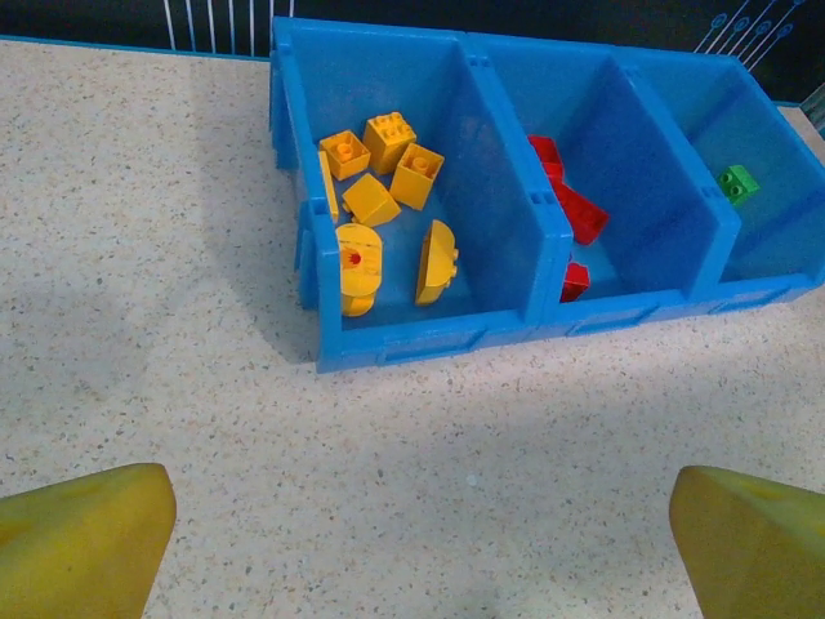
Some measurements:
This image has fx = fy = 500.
Operator: Would turning the camera to the left make the green lego located at (737, 183) drift toward the edge of the frame?
Robot: Yes.
Operator: Seen from the camera, which direction should I sweep my arm to get from the yellow lego located at (440, 254) over to the green lego located at (737, 183): left or right?
Robot: Right.
Operator: To centre the low blue plastic tray located at (646, 123) in the photo, should the low blue plastic tray located at (646, 123) be slid left or right, as seen from the camera?
Robot: Left.
